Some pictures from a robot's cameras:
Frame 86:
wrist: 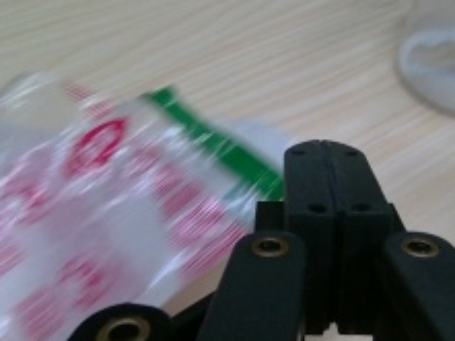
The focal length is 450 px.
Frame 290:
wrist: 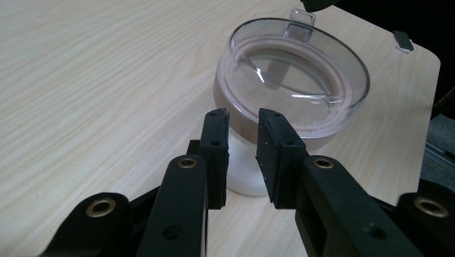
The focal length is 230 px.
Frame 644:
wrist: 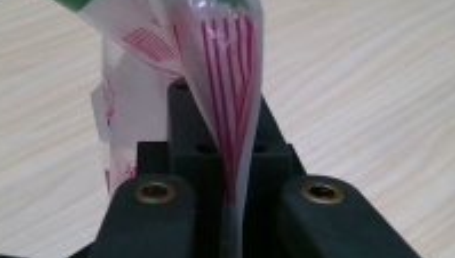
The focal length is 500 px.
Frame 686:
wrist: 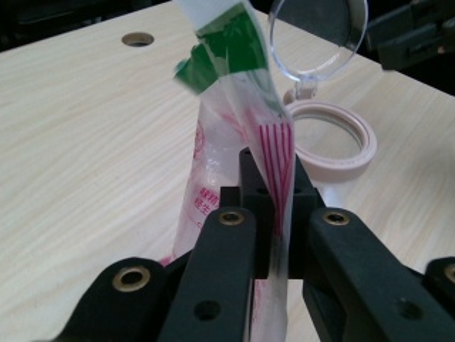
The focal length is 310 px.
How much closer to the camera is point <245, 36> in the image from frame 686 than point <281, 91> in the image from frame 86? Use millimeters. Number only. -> 168
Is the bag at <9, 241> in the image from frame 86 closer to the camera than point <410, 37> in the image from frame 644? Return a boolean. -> true
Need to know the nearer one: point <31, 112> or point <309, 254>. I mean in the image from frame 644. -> point <309, 254>
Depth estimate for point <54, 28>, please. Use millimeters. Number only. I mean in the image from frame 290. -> 262
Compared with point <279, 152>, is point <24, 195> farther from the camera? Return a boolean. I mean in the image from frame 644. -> true
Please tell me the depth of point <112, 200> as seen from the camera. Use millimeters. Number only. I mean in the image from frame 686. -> 292
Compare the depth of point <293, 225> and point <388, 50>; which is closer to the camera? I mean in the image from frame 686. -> point <293, 225>
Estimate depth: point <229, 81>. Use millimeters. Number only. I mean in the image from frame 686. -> 91
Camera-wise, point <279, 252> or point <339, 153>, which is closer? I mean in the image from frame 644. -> point <279, 252>
